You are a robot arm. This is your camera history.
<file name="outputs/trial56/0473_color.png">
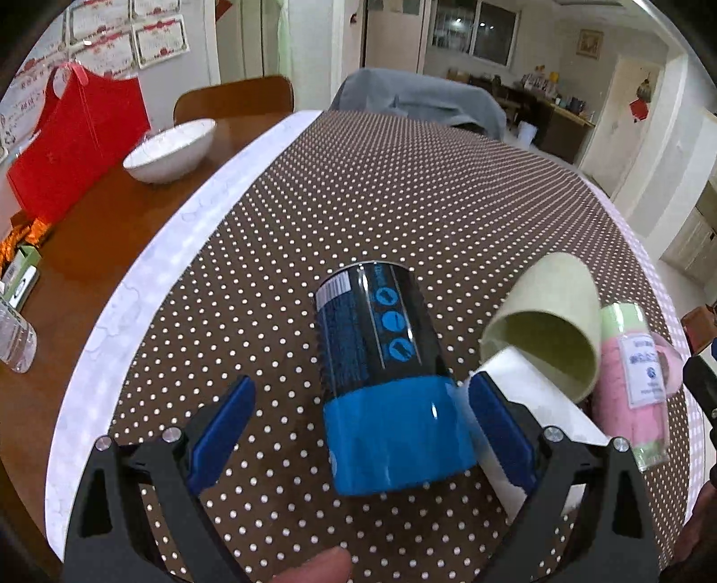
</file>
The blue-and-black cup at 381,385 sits 4.1 inches from the camera.
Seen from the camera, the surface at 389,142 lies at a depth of 15.3 inches.
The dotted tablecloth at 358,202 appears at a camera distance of 11.0 inches.
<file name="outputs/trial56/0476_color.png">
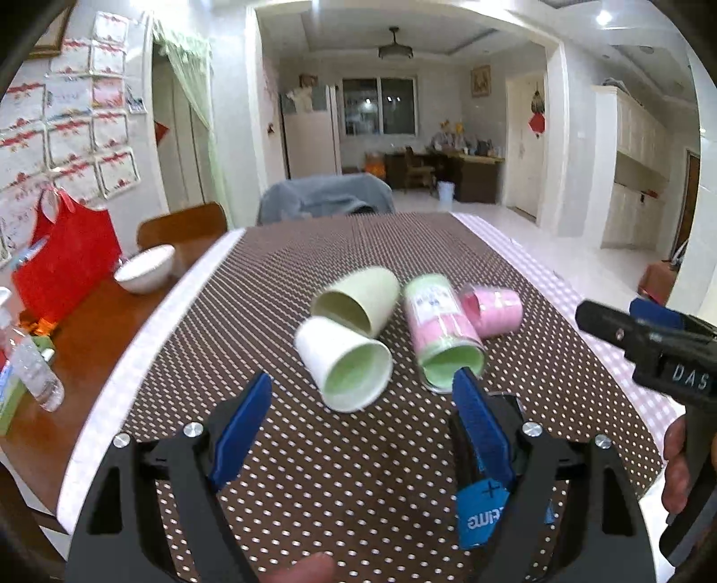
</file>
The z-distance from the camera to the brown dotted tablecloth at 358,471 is 7.5 inches.
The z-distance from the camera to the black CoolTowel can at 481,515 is 4.4 inches.
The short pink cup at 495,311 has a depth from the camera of 11.2 inches.
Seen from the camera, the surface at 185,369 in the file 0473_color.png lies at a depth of 6.3 inches.
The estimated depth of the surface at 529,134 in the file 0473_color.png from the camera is 100.8 inches.
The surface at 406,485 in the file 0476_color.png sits 7.0 inches from the camera.
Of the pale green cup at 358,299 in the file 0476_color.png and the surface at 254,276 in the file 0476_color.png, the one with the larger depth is the surface at 254,276 in the file 0476_color.png.
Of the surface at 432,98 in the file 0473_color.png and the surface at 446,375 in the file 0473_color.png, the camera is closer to the surface at 446,375 in the file 0473_color.png.
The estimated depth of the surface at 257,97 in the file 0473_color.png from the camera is 22.9 inches.
